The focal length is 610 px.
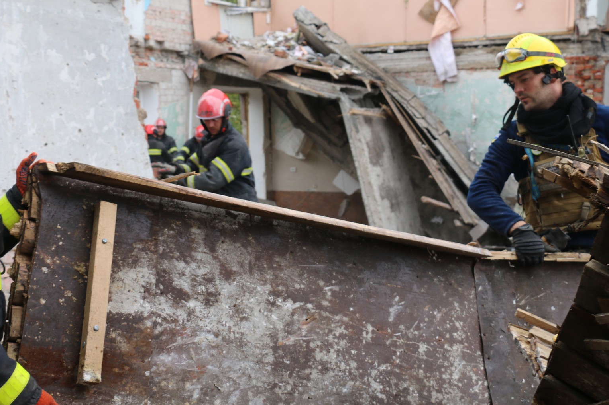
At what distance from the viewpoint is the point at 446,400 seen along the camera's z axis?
264cm

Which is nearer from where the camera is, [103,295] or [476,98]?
[103,295]

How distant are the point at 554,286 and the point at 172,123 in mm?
7495

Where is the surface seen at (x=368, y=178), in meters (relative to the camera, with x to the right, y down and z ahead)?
(0.87, -0.33, 8.35)

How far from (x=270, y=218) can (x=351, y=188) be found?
8.17m

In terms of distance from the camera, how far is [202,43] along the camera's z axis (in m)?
9.68

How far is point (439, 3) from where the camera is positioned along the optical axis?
990cm

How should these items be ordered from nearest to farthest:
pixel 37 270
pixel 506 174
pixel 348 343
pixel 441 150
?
pixel 37 270 → pixel 348 343 → pixel 506 174 → pixel 441 150

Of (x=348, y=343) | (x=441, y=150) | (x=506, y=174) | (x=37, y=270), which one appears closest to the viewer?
(x=37, y=270)

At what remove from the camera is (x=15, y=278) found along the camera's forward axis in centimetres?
207

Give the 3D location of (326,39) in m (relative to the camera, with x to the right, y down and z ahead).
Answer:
(0.36, -2.69, 9.96)

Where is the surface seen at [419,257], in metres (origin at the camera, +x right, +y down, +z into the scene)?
(0.52, 0.25, 2.81)

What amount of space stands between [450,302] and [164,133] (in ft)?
22.8

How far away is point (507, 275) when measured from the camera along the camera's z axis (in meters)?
2.98

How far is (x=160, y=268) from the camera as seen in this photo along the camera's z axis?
7.60 feet

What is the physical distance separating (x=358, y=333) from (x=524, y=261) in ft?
3.05

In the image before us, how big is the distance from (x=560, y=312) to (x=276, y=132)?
8400 mm

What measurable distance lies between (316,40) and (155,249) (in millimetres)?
8193

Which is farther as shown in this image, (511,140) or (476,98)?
(476,98)

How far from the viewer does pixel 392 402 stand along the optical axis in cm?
255

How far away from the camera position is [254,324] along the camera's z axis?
7.97ft

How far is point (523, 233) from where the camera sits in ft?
9.90

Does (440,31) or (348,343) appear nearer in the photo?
(348,343)
